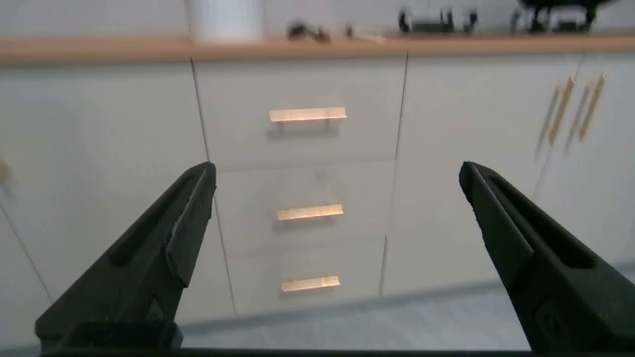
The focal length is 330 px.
1. I need to know: is the spot at (x=435, y=316) over 69 cm from the camera?
Yes.
2. Of the spot at (x=36, y=88) and the spot at (x=590, y=141), which has the smaller depth?
spot at (x=36, y=88)
3. Estimate depth: the spot at (x=154, y=55). (in centimetres)
54.4
4. Which is nearest the camera out of the spot at (x=227, y=56) and the spot at (x=356, y=319)?
spot at (x=227, y=56)
5. Tell me how far into the scene the spot at (x=375, y=59) sits, measured from the camera. (in centimetres)
61.4
6. Not the pixel distance, the real one: how far is the spot at (x=590, y=141) from the spot at (x=36, y=88) in centimetres?
119.3
7. Let me check the distance from the spot at (x=356, y=319) to the spot at (x=154, y=55). (in centimetres)
87.2
